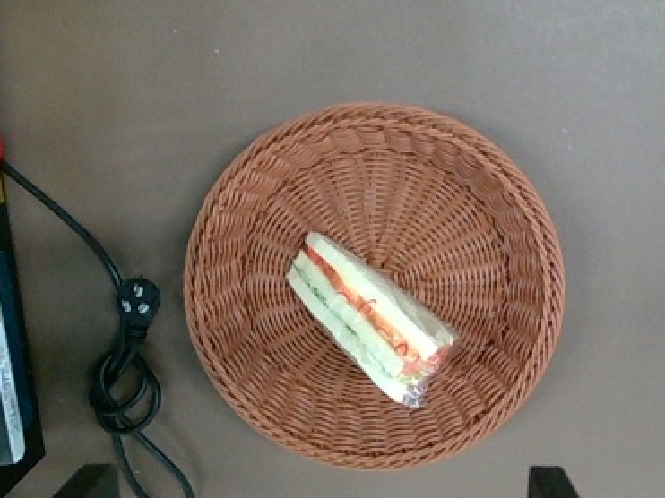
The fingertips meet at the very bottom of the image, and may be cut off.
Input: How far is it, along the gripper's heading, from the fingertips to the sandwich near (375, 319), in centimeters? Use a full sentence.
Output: In the pointing direction, the distance still to close between the jaws and the sandwich near (375, 319) is 32.6cm.
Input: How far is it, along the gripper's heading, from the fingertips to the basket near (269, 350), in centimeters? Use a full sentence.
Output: In the pointing direction, the distance still to close between the jaws and the basket near (269, 350) is 41.4cm.
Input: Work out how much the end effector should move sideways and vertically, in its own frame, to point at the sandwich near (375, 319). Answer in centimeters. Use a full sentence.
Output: The sideways and vertical offset from the gripper's axis to the sandwich near (375, 319) is 1.0cm right and 4.9cm down.
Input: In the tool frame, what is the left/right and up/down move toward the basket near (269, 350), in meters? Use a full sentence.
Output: The in-plane displacement from the gripper axis to the basket near (269, 350) amounts to 0.080m left and 0.099m down.
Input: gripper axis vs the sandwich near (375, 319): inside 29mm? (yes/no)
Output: No
